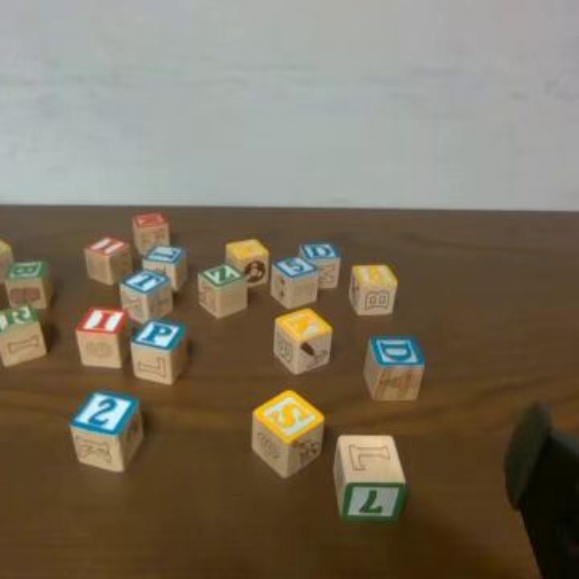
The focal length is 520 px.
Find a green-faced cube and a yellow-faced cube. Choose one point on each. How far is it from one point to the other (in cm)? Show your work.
Green-faced cube: pixel (367, 465), depth ≈ 25.9 cm
Yellow-faced cube: pixel (285, 418), depth ≈ 28.2 cm
Offset across the image ≈ 4.3 cm
Depth offset = 28.2 − 25.9 = 2.3 cm
Straight-line distance = √(offset across the image² + depth offset²) = √(4.3² + 2.3²) = 4.9 cm
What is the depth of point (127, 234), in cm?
55.3
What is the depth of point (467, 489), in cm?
27.8
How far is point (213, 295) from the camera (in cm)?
41.3
